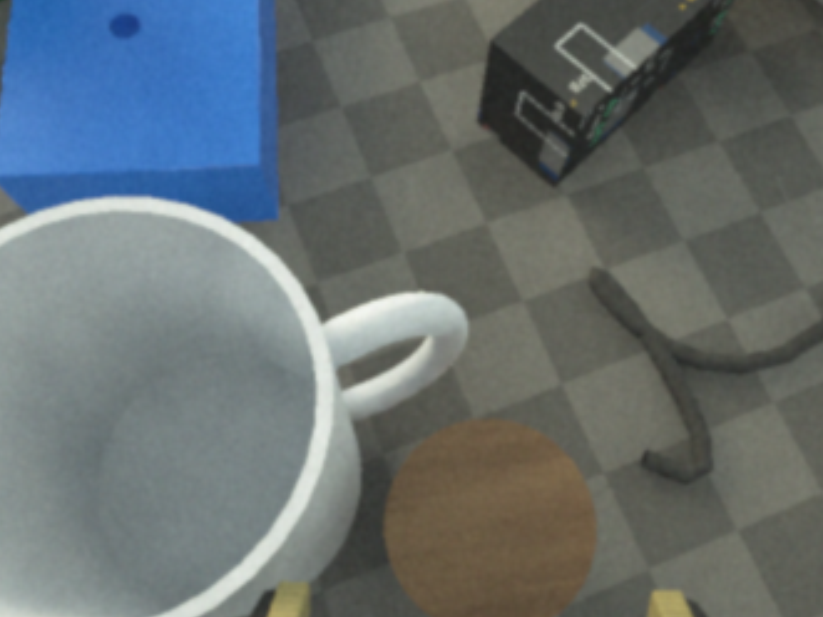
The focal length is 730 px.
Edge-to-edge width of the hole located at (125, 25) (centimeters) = 1.0
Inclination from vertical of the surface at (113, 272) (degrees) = 0
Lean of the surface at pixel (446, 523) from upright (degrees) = 90
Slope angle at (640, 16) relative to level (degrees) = 0
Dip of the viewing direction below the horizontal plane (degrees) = 70
